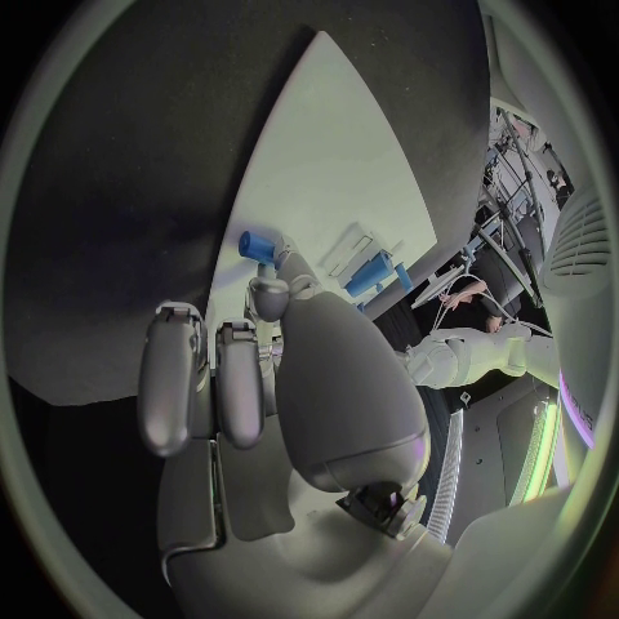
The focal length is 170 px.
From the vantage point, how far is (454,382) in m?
0.295

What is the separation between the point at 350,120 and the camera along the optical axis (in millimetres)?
76

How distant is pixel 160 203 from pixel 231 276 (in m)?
0.076

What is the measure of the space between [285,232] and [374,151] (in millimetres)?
82

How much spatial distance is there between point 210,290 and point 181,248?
4.9 centimetres

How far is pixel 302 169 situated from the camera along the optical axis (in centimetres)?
9.2

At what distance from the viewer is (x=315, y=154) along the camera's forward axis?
0.086m

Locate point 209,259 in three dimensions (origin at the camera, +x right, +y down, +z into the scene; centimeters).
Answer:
(-7.1, -3.0, 11.7)

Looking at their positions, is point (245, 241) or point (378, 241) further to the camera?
point (378, 241)

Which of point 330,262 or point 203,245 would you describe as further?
point 330,262

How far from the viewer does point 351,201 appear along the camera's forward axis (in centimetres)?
13.0

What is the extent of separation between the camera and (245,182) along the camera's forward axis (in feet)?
0.270

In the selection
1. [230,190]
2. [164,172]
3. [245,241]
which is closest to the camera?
[164,172]

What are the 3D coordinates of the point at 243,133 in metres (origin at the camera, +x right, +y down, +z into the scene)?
(-0.030, -0.069, 0.065)

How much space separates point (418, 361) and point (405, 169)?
0.317m

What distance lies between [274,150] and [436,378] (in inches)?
16.53

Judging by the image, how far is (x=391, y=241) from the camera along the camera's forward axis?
215 mm

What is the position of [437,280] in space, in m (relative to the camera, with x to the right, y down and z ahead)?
(1.239, -0.213, 1.332)

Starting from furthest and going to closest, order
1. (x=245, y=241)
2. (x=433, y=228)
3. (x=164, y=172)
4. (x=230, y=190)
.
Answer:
(x=433, y=228) → (x=245, y=241) → (x=230, y=190) → (x=164, y=172)

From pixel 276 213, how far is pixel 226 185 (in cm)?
3.7

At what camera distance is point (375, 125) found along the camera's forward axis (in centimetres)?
8.2

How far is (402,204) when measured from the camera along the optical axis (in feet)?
0.521

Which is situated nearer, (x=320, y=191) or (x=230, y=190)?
(x=230, y=190)
